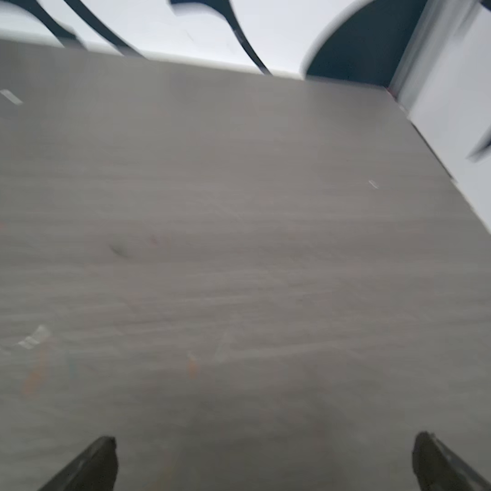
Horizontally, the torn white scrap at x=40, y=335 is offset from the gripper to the left.
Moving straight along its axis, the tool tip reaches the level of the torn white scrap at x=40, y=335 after 6.1 cm.
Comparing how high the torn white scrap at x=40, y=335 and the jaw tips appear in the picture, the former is higher.
